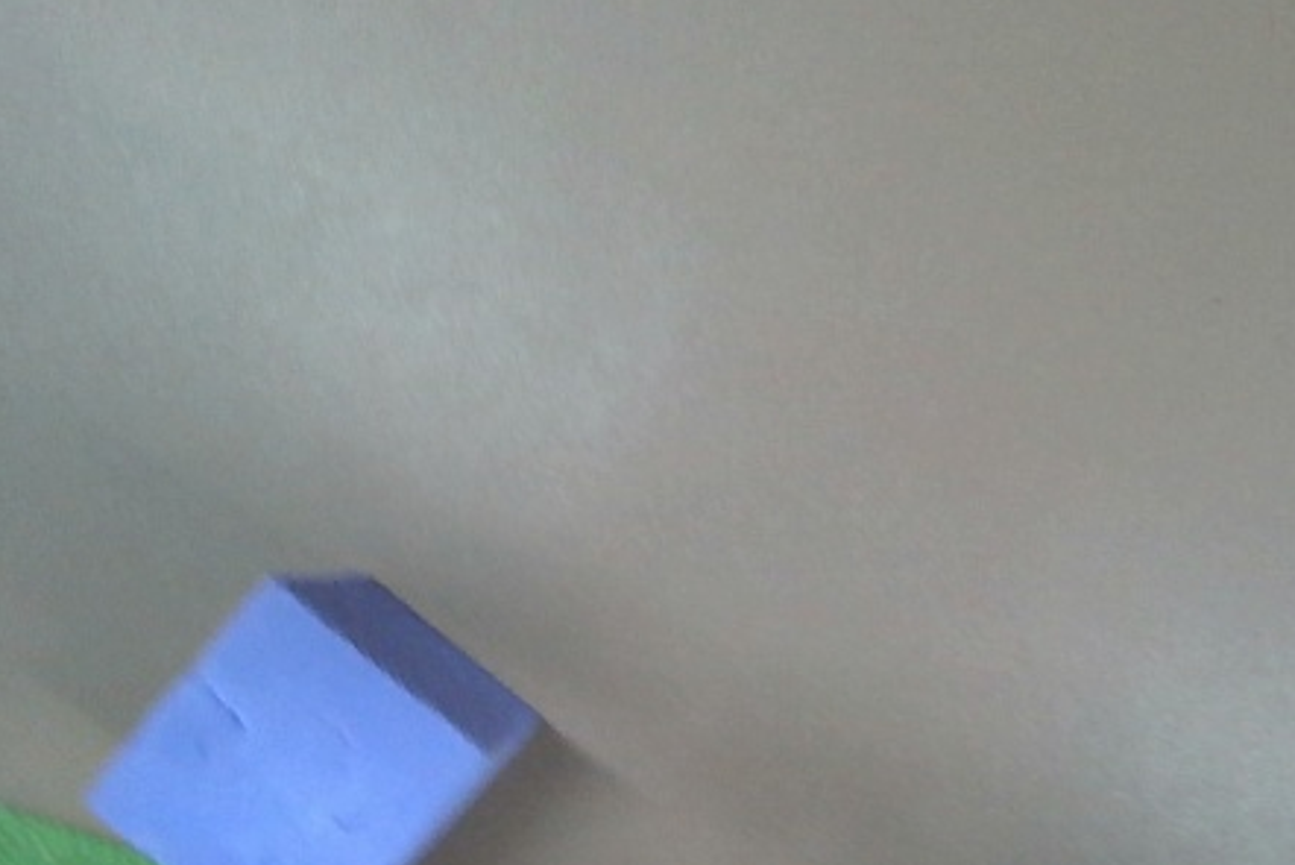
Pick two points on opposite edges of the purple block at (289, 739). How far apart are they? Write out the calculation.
True span ≈ 6.1 cm
Edge pixels: (197, 660), (421, 854)
Apparent span = √((421 − 197)² + (854 − 660)²) = 296 px
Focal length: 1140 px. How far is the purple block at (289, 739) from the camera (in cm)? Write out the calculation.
Distance = focal length × true span / apparent span = 1140 × 6.1 / 296 = 23.5 cm
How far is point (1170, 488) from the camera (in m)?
0.297
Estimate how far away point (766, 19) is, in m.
0.286
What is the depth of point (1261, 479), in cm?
29.8
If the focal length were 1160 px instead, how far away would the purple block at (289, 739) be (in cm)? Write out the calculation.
Distance = focal length × true span / apparent span = 1160 × 6.1 / 296 = 23.9 cm
